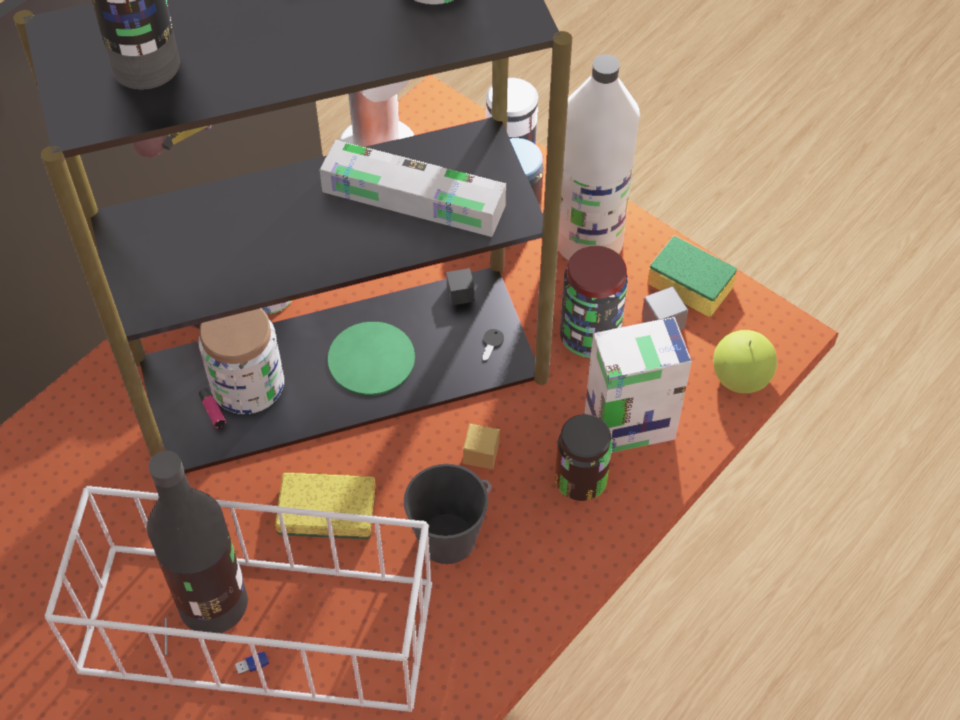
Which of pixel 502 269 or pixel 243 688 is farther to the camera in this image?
pixel 502 269

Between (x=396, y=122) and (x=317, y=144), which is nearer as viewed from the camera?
(x=396, y=122)

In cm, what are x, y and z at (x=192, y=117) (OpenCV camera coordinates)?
(-24.7, -20.8, 127.4)

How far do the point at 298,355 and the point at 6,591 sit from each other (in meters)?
0.43

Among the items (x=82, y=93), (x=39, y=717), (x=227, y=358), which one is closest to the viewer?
(x=82, y=93)

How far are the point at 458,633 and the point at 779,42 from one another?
6.777 feet

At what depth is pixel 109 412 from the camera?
69.34 inches

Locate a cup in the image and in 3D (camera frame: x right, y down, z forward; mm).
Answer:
(447, 509), at (-37, 169, 1674)

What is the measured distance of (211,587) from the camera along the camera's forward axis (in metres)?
1.51

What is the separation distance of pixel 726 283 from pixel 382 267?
499 millimetres

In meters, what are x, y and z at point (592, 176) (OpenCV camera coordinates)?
(0.132, -0.216, 1.742)

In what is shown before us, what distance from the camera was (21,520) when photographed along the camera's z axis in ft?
5.51

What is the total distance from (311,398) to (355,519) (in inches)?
10.87

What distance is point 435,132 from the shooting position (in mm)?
1632

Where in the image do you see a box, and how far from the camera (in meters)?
[413,188], 1.539 meters

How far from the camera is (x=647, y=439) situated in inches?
67.87

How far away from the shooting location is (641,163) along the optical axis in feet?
10.10

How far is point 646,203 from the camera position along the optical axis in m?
3.02

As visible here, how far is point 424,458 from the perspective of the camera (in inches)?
67.95
